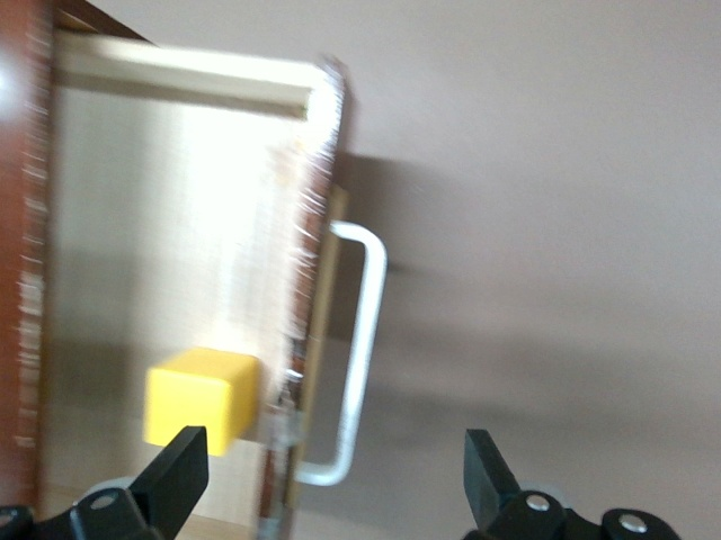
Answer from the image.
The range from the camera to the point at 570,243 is 38.1 centimeters.
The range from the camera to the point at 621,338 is 38.3 centimeters.
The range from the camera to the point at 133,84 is 27.4 centimeters.
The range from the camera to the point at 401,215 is 40.0 centimeters.
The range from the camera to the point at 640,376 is 38.4 centimeters.
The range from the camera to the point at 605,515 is 9.8 centimeters.
